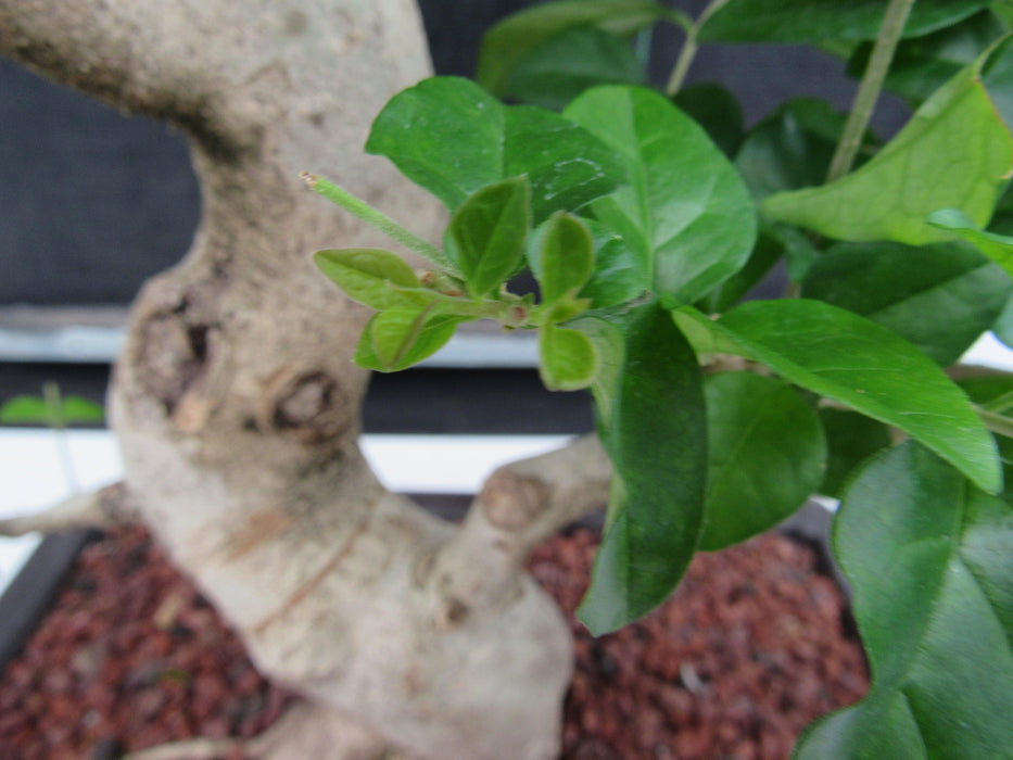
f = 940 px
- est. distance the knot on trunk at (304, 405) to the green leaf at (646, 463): 9.2cm
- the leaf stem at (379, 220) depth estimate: 8.0cm
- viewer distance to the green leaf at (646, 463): 9.1cm
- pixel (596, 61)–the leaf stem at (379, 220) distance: 11.3cm
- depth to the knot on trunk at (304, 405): 16.8cm
